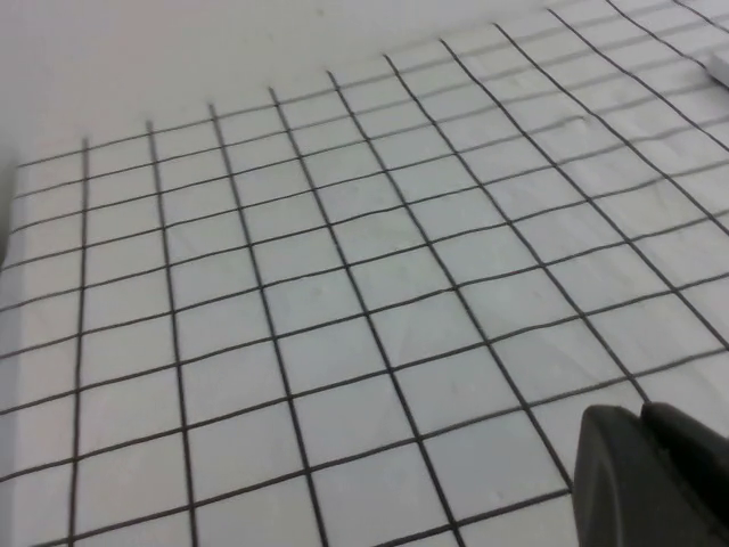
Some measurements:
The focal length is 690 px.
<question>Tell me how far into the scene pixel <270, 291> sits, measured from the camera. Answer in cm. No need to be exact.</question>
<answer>Around 38 cm.</answer>
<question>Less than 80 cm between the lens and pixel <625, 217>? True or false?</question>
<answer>true</answer>
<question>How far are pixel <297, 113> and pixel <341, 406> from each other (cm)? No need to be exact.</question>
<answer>Best guess: 28 cm.</answer>
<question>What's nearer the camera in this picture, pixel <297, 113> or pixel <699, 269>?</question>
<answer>Should be pixel <699, 269>.</answer>
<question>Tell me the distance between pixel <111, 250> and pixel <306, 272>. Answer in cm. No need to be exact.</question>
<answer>It comes to 13 cm.</answer>
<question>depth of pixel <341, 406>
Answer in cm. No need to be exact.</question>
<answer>Around 31 cm.</answer>
